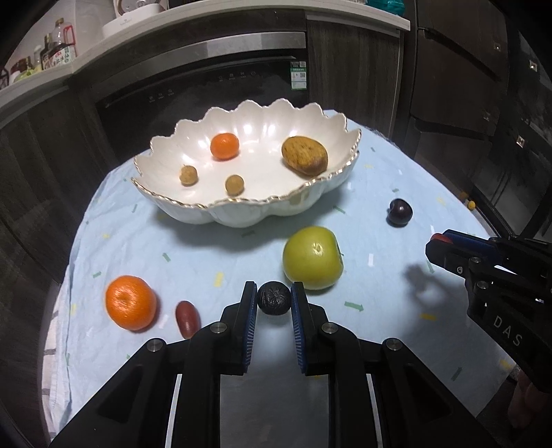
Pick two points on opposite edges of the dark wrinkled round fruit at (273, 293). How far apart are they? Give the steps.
True size ~ 2.0 cm
Edges: (273, 281), (273, 315)
Size in pixels = 315 - 281 = 34 px
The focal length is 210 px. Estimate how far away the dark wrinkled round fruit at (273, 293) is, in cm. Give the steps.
Distance = focal length * true size / size in pixels = 210 * 2.0 / 34 = 12.4 cm
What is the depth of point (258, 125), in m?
0.33
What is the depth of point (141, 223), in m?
0.23
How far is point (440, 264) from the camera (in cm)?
11.6
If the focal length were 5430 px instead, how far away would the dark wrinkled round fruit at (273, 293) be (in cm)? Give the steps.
Distance = focal length * true size / size in pixels = 5430 * 2.0 / 34 = 319.4 cm
